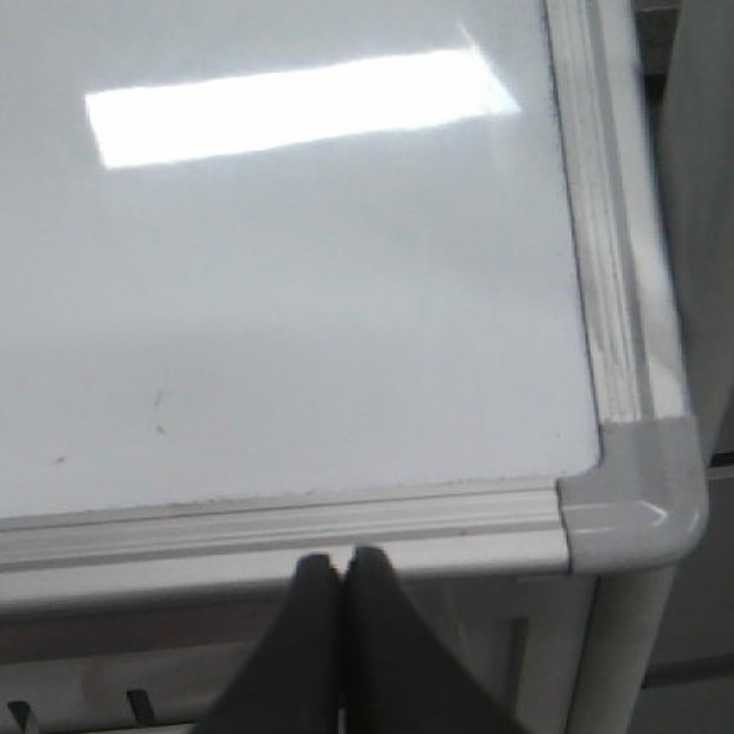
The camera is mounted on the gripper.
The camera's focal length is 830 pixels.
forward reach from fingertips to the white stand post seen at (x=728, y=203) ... 6.9cm
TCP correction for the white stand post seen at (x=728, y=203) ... 7.7cm to the right, 4.7cm up
